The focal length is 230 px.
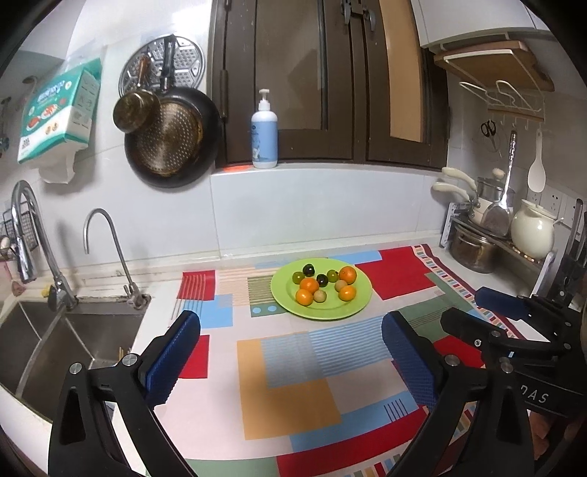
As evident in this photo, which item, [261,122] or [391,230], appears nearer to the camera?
[261,122]

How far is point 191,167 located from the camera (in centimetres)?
40.3

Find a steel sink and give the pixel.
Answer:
[55,341]

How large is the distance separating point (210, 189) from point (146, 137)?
7.39 inches

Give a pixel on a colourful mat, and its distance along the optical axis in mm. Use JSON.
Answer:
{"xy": [293, 396], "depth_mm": 265}

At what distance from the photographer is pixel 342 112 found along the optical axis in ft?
1.647

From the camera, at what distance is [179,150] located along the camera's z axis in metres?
0.374

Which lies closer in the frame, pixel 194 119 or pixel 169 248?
pixel 194 119

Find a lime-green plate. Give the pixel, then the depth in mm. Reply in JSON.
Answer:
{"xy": [323, 313], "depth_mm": 402}

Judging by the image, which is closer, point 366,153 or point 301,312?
point 301,312

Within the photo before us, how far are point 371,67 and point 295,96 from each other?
0.802 feet

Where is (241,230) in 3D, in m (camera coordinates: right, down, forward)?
(-0.118, -0.044, 0.525)

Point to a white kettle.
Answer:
[531, 235]

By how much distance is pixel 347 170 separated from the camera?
1.674 ft

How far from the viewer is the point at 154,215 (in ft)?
1.503

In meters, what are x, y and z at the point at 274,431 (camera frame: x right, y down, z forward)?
(-0.021, 0.230, 0.216)

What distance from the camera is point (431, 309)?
1.332 ft

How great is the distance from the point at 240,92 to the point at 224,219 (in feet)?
1.037

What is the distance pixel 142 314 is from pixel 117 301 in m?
0.109

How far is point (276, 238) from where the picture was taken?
1.818ft

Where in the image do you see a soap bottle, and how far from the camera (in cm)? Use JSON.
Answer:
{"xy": [263, 139], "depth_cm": 44.6}

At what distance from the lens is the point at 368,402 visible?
0.811 feet
